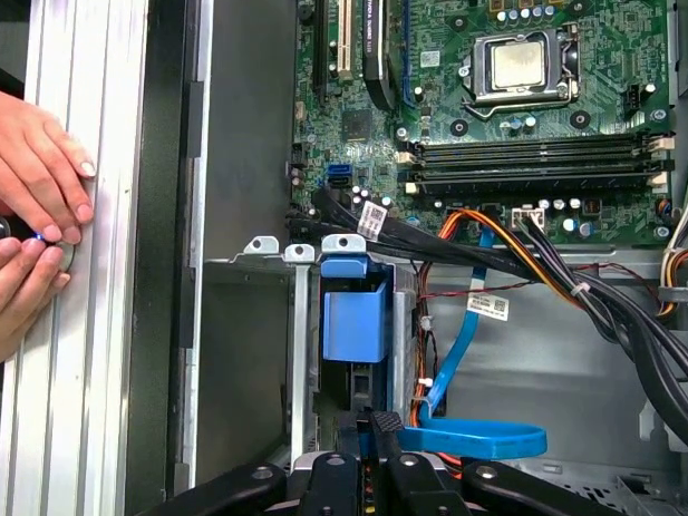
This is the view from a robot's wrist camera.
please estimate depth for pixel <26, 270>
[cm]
Maybe 36.3 cm.
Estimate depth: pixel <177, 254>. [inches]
Roughly 6.8 in from the viewpoint.
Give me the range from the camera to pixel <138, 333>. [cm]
17.2 cm from the camera.
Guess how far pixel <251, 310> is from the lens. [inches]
Close to 10.7 in.
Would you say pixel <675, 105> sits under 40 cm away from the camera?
yes
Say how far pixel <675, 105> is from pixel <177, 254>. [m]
0.312 m or so.
